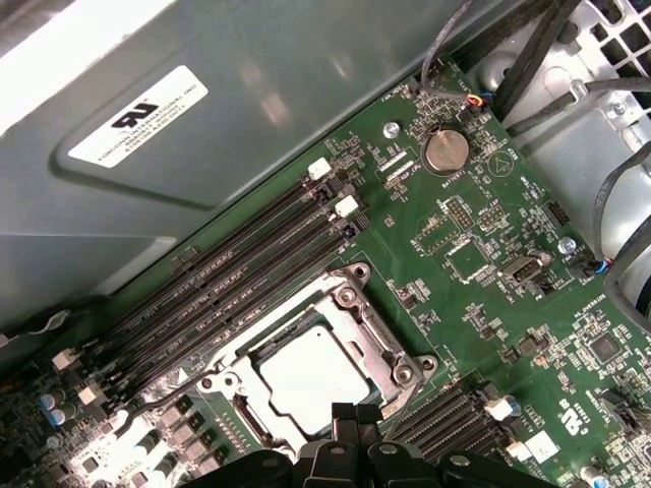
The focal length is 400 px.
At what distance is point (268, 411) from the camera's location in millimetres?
190

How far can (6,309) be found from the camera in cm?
14.0

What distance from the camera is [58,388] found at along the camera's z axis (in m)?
0.20

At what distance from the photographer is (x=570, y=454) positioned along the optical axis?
0.638ft

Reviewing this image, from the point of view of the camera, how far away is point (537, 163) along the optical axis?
20.5cm

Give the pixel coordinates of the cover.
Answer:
(351, 305)

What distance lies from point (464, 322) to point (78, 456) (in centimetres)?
20.5

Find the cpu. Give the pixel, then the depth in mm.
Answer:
(306, 371), 189 mm

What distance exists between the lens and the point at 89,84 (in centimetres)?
6.7

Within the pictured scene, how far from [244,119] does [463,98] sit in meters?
0.11

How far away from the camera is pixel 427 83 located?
18.0cm

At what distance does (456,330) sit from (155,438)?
15.9 cm

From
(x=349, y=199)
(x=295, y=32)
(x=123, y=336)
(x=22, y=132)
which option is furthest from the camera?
(x=123, y=336)

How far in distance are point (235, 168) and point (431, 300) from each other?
0.360 ft

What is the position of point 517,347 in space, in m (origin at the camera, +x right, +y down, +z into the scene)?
(0.093, 0.047, 0.194)

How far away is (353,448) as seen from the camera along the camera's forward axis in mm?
109

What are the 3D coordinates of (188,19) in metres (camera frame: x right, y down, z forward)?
(-0.024, -0.040, 0.069)

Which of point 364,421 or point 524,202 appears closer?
point 364,421

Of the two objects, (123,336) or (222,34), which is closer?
(222,34)
